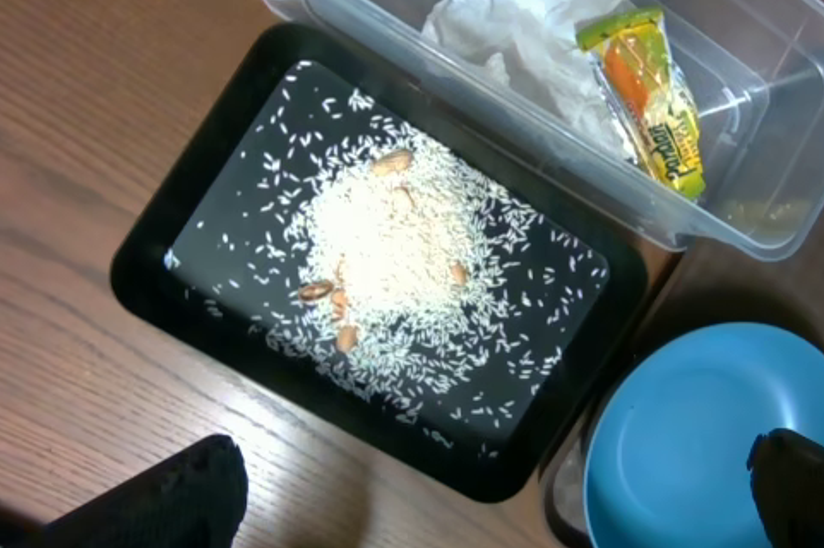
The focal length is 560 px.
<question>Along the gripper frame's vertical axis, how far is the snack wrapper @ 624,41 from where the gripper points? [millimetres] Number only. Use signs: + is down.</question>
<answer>-47</answer>
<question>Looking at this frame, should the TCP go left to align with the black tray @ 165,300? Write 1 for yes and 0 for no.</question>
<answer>1</answer>
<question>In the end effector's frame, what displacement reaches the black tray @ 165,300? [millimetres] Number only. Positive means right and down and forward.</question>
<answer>-197, 92, 218</answer>
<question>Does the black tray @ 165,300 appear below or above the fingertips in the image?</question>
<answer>above</answer>
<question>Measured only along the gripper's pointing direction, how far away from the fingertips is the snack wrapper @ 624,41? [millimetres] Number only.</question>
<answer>283</answer>
